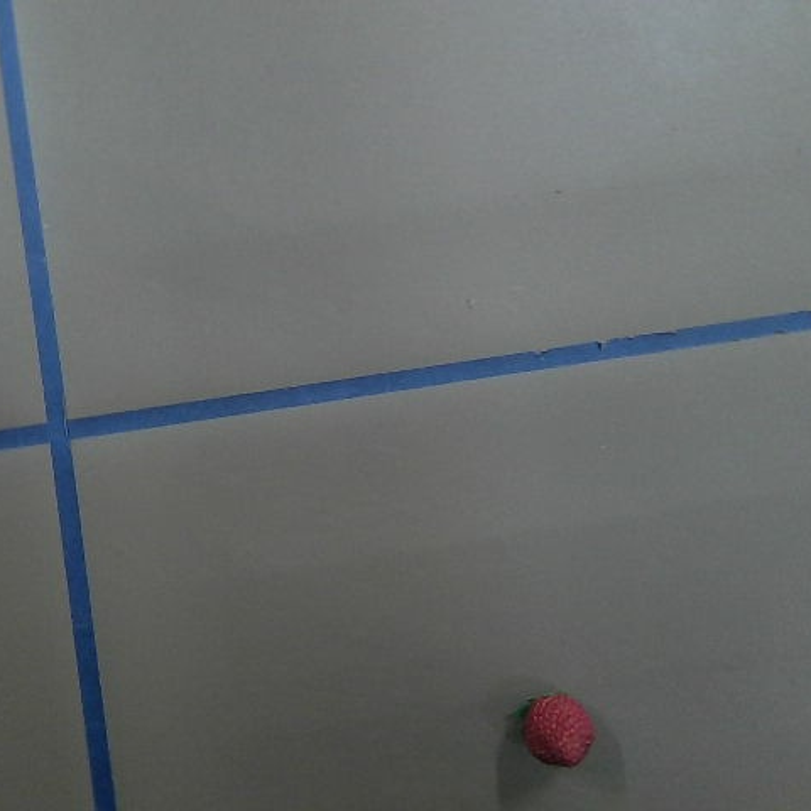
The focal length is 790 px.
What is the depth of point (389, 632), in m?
0.37
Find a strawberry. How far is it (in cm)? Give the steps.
Pixel: (556, 725)
Edges: (524, 736), (591, 725)
Size in pixels = √((591 − 524)² + (736 − 725)²) = 68 px
True size ≈ 2.9 cm
Depth = focal length × true size ÷ size in pixels = 790 × 2.9 ÷ 68 = 33.7 cm
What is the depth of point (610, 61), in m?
0.40
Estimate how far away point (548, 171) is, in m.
0.39
